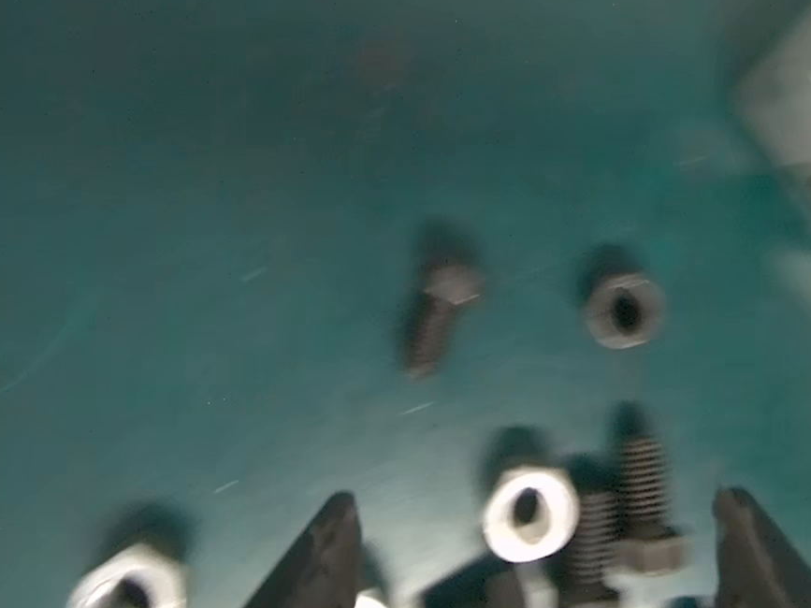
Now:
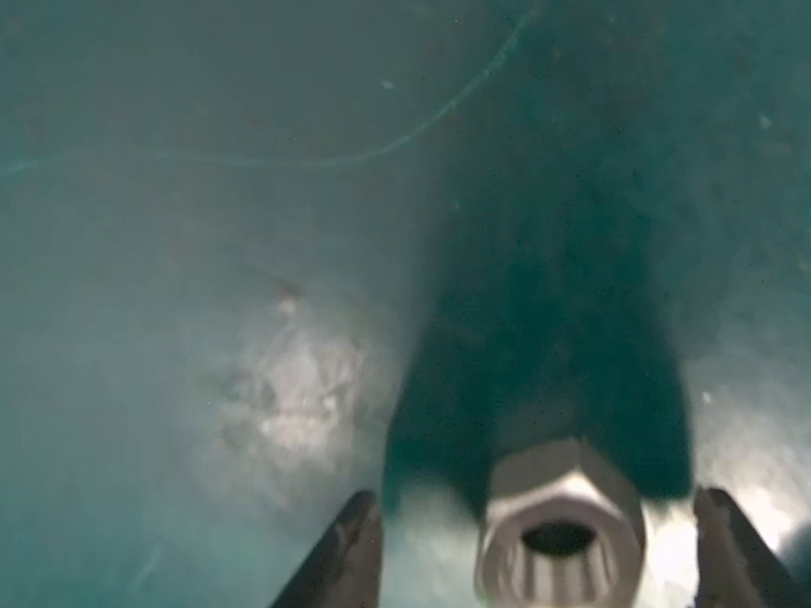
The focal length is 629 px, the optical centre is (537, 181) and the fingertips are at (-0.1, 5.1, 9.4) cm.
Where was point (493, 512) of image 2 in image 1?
[96, 591]
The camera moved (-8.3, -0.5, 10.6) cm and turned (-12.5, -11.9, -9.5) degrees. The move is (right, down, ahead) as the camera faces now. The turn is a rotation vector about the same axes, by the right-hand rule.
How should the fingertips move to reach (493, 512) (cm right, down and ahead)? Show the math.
Match in image 1: (96, 591)
Lens distortion: small
With the camera's turn undone = (96, 591) rotated by (12.5, 11.9, 9.5) degrees = (259, 334)
Shift in x = 259 - 493 = -234 px
Pixels from centre = 259 - 537 = -278 px
Depth = (focal length · move right - pixels from centre · move ahead) / shift = (629 · (-8.3) - (-278) · 10.6) / (-234) = (-5220.7 - (-2946.8)) / (-234) = -2273.9 / (-234) = 9.7 cm
Right of the camera ≈ -0.7 cm
Down from the camera ≈ 4.8 cm
Offset = (right, down, depth) - fingertips = (-0.7, 4.8, 9.7) - (-0.1, 5.1, 9.4) = (-0.6, -0.3, 0.3) cm
Is that point where the fingertips would close? yes
